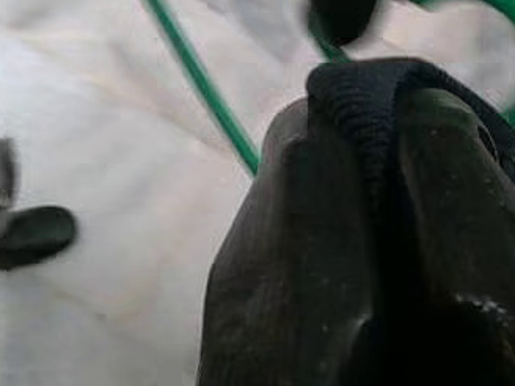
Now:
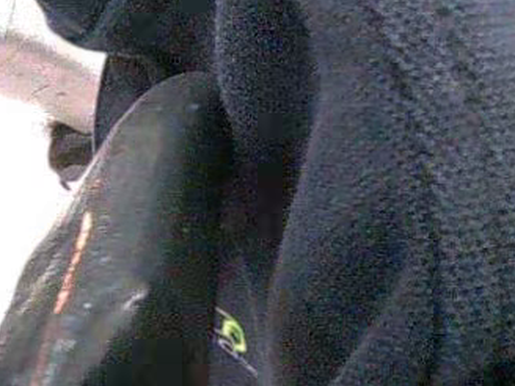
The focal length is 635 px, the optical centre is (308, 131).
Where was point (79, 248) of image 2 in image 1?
on the gripper
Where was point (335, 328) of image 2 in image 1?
on the gripper
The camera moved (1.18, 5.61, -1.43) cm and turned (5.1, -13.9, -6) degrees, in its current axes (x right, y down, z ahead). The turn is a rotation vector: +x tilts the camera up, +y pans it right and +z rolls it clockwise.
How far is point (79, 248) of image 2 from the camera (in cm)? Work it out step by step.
In image 1: it moves with the camera, so can't triangulate
Estimated depth ≈ 6.0 cm
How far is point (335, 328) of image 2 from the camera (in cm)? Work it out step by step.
In image 1: it moves with the camera, so can't triangulate
Estimated depth ≈ 7.0 cm
